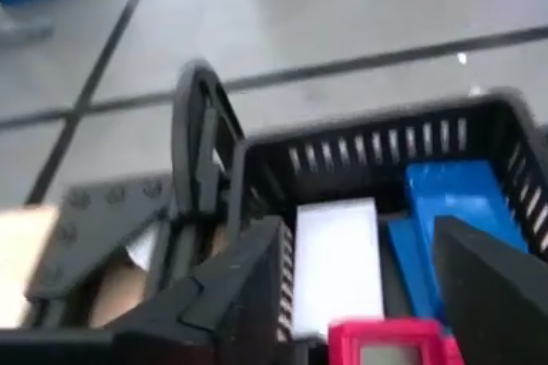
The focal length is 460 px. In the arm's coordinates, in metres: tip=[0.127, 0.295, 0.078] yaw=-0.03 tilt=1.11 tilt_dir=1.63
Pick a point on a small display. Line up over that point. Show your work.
Small display: at (383, 360)
Going straight down, the gripper lands at: (370, 312)
Gap right in the picture ~ 0.002 m
Gap up in the picture ~ -0.012 m
Picture right, in the arm's axes = (cos(yaw), sin(yaw)) = (cos(-0.03), sin(-0.03)) = (1.000, -0.030)
Picture up, in the arm's axes = (-sin(yaw), cos(yaw)) = (0.030, 1.000)
Move = gap right * picture right + gap up * picture up = 0.002 * (1.000, -0.030) + (-0.012) * (0.030, 1.000) = (0.002, -0.012) m
New position = tip + move = (0.127, 0.295) + (0.002, -0.012) = (0.129, 0.283) m
Length of the move = sqrt(0.002**2 + (-0.012)**2) = 0.012 m
Lined up to begin with (within 0.02 m)? 0.012 < 0.02, so yes
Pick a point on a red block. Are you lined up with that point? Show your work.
Red block: at (343, 345)
Going straight down, the gripper lands at: (370, 312)
Gap right in the picture ~ -0.009 m
Gap up in the picture ~ -0.009 m
Picture right, in the arm's axes = (cos(yaw), sin(yaw)) = (cos(-0.03), sin(-0.03)) = (1.000, -0.030)
Picture up, in the arm's axes = (-sin(yaw), cos(yaw)) = (0.030, 1.000)
Move = gap right * picture right + gap up * picture up = -0.009 * (1.000, -0.030) + (-0.009) * (0.030, 1.000) = (-0.009, -0.009) m
New position = tip + move = (0.127, 0.295) + (-0.009, -0.009) = (0.118, 0.286) m
Length of the move = sqrt((-0.009)**2 + (-0.009)**2) = 0.013 m
Lined up (within 0.02 m)? 0.013 < 0.02, so yes
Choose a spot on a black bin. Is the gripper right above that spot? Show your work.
Black bin: at (523, 160)
Going straight down, the gripper lands at: (370, 312)
Gap right in the picture ~ 0.059 m
Gap up in the picture ~ 0.048 m
Picture right, in the arm's axes = (cos(yaw), sin(yaw)) = (cos(-0.03), sin(-0.03)) = (1.000, -0.030)
Picture up, in the arm's axes = (-sin(yaw), cos(yaw)) = (0.030, 1.000)
Move = gap right * picture right + gap up * picture up = 0.059 * (1.000, -0.030) + 0.048 * (0.030, 1.000) = (0.060, 0.046) m
New position = tip + move = (0.127, 0.295) + (0.060, 0.046) = (0.187, 0.341) m
Length of the move = sqrt(0.060**2 + 0.046**2) = 0.076 m
Lined up (within 0.02 m)? 0.076 >= 0.02, so no
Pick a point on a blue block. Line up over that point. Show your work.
Blue block: at (459, 197)
Going straight down, the gripper lands at: (370, 312)
Gap right in the picture ~ 0.037 m
Gap up in the picture ~ 0.045 m
Picture right, in the arm's axes = (cos(yaw), sin(yaw)) = (cos(-0.03), sin(-0.03)) = (1.000, -0.030)
Picture up, in the arm's axes = (-sin(yaw), cos(yaw)) = (0.030, 1.000)
Move = gap right * picture right + gap up * picture up = 0.037 * (1.000, -0.030) + 0.045 * (0.030, 1.000) = (0.038, 0.044) m
New position = tip + move = (0.127, 0.295) + (0.038, 0.044) = (0.165, 0.339) m
Length of the move = sqrt(0.038**2 + 0.044**2) = 0.058 m
Lined up to begin with (within 0.02 m)? 0.058 >= 0.02, so no
